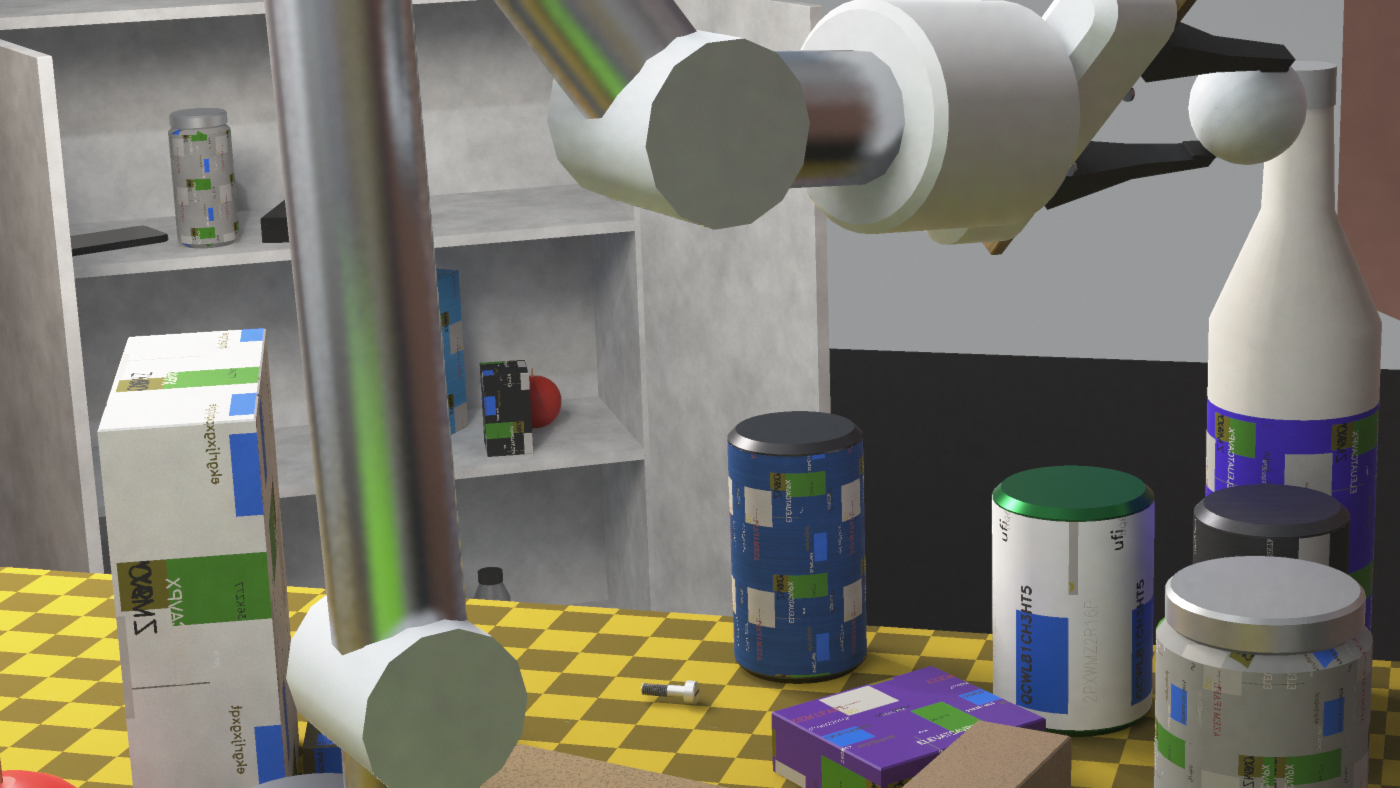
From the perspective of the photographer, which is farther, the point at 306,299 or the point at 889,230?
the point at 889,230

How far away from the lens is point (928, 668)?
118.3 cm

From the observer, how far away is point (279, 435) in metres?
3.095

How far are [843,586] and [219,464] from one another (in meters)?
0.354

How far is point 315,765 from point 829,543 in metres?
0.271

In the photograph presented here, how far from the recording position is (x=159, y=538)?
101.0cm

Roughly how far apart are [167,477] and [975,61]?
0.408m

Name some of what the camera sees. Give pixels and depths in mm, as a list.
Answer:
- can [797, 546]: 1226 mm
- jar [1262, 677]: 967 mm

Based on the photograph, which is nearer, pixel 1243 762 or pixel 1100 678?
pixel 1243 762

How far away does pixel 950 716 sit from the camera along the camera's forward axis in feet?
3.697

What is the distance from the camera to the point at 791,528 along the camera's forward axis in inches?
48.18

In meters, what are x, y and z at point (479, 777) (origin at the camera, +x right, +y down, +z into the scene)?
(-0.064, 0.111, 0.743)

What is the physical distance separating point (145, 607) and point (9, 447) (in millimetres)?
1742

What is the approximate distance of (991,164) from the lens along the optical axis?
0.756 meters

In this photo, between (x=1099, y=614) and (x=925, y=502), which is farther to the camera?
(x=925, y=502)

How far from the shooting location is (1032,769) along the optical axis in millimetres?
1040

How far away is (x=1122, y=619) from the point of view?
1160 millimetres

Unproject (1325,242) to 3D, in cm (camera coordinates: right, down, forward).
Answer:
(27.5, -6.7, 112.4)
